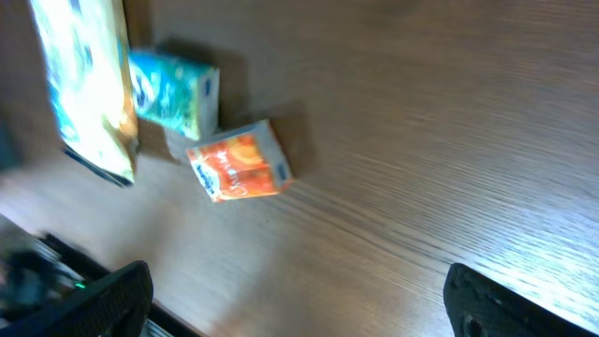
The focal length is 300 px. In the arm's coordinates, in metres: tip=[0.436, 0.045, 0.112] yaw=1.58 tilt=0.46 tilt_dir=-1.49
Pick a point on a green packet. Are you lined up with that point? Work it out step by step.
Green packet: pixel (175, 83)
Where the gripper would land: (382, 148)
Error right in the image ≈ -0.146 m
Error up in the image ≈ 0.031 m
Image right, in the arm's axes = (cos(yaw), sin(yaw)) = (cos(1.58), sin(1.58)) = (-0.009, 1.000)
Image up, in the arm's axes = (-sin(yaw), cos(yaw)) = (-1.000, -0.009)
Move = error right · image right + error up · image up = -0.146 · (-0.009, 1.000) + 0.031 · (-1.000, -0.009) = (-0.030, -0.146) m
Target = tip + move = (0.436, 0.045) + (-0.030, -0.146) = (0.406, -0.101) m
Length of the move = √((-0.030)² + (-0.146)²) = 0.149 m
Lined up (within 0.02 m)? 0.149 ≥ 0.02, so no
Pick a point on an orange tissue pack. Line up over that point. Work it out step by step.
Orange tissue pack: pixel (240, 165)
Where the gripper would land: (382, 148)
Error right in the image ≈ -0.092 m
Error up in the image ≈ -0.021 m
Image right, in the arm's axes = (cos(yaw), sin(yaw)) = (cos(1.58), sin(1.58)) = (-0.009, 1.000)
Image up, in the arm's axes = (-sin(yaw), cos(yaw)) = (-1.000, -0.009)
Move = error right · image right + error up · image up = -0.092 · (-0.009, 1.000) + (-0.021) · (-1.000, -0.009) = (0.022, -0.092) m
Target = tip + move = (0.436, 0.045) + (0.022, -0.092) = (0.458, -0.047) m
Length of the move = √(0.022² + (-0.092)²) = 0.095 m
Already lined up (within 0.02 m)? 0.095 ≥ 0.02, so no
